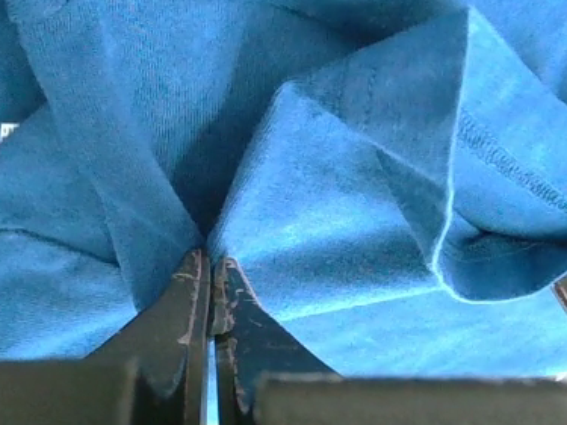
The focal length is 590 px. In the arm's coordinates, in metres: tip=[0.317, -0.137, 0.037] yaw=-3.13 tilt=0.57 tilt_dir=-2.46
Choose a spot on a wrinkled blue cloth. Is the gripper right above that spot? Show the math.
Wrinkled blue cloth: at (375, 62)
Where the gripper would land: (195, 249)
Gap right in the image ≈ 0.044 m
Gap up in the image ≈ 0.047 m
Image right, in the arm's axes = (cos(yaw), sin(yaw)) = (cos(-3.13), sin(-3.13)) = (-1.000, -0.012)
Image up, in the arm's axes = (-sin(yaw), cos(yaw)) = (0.012, -1.000)
Move = gap right × image right + gap up × image up = 0.044 × (-1.000, -0.012) + 0.047 × (0.012, -1.000) = (-0.043, -0.048) m
Target = tip + move = (0.317, -0.137) + (-0.043, -0.048) = (0.274, -0.185) m
Distance to move = √((-0.043)² + (-0.048)²) = 0.064 m
Lined up (within 0.02 m)? 0.064 ≥ 0.02, so no
